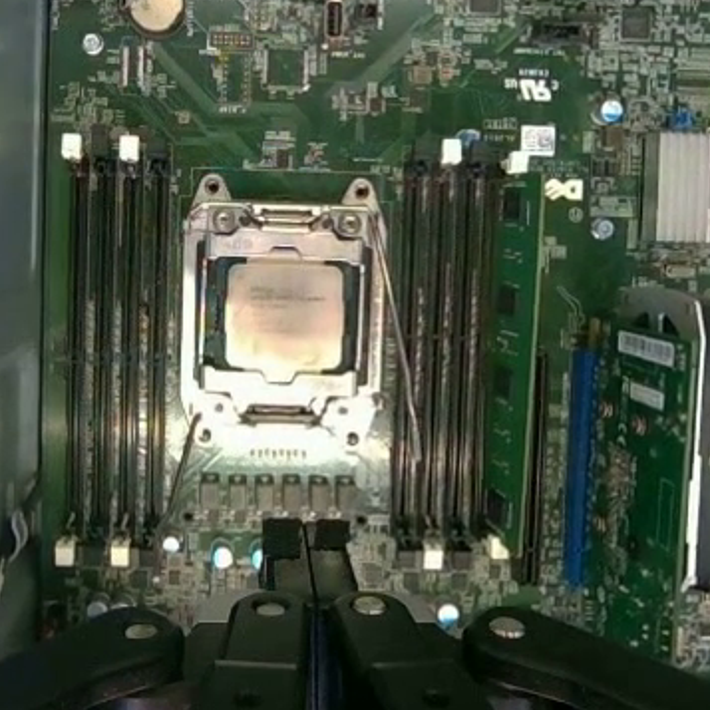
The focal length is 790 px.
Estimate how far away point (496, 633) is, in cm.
10.7
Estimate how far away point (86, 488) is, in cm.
29.8
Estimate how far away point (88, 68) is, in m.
0.29
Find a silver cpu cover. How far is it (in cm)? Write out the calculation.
Pixel: (283, 279)
Endpoints: (280, 424), (286, 204)
Apparent size = sqrt((286 - 280)^2 + (424 - 204)^2) = 220 px
Physical size ≈ 8.3 cm
Depth = focal length * physical size / apparent size = 790 * 8.3 / 220 = 29.8 cm
